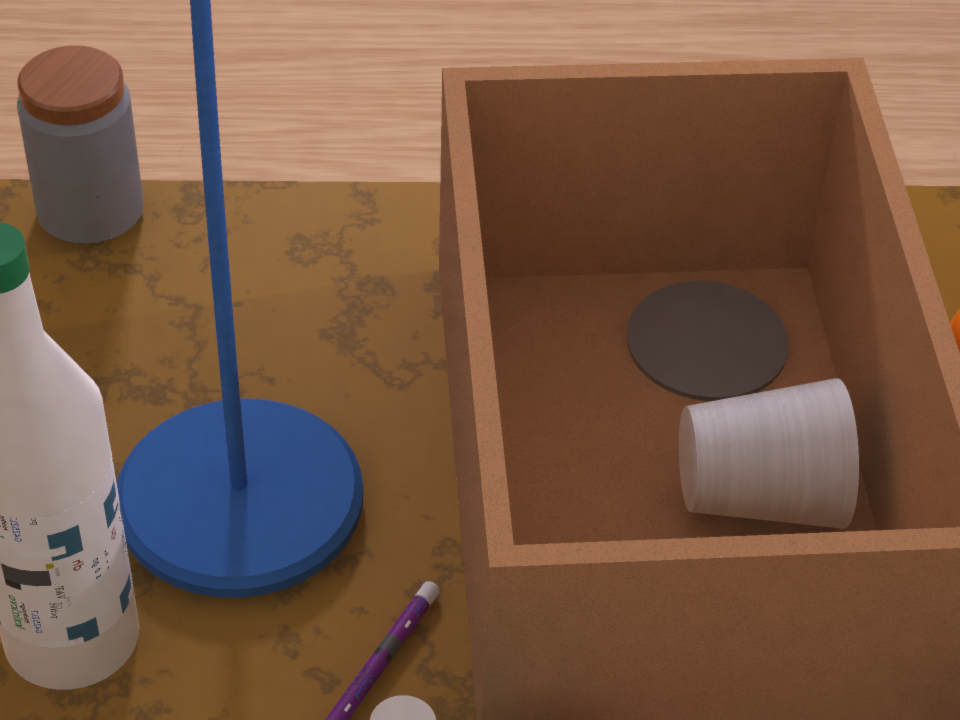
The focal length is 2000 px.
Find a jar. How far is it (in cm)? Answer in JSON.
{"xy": [80, 144], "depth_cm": 127.6}
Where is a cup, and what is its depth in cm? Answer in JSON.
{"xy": [773, 455], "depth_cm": 113.4}
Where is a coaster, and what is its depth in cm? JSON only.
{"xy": [707, 340], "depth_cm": 129.0}
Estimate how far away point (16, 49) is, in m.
2.453
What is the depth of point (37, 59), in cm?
129.1
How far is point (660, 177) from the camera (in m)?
1.276
